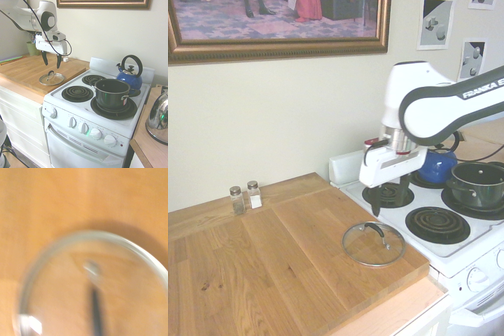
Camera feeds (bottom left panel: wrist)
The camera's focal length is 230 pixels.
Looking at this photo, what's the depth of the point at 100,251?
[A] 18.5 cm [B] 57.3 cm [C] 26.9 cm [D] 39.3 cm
C
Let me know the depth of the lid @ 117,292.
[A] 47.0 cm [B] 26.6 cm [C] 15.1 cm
B
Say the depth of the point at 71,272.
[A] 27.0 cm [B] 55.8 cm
A
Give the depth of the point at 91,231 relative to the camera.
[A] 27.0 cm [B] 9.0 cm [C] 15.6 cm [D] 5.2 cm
A
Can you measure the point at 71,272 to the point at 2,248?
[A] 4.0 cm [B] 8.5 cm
B
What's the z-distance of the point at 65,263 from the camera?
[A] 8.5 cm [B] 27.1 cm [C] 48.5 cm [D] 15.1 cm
B
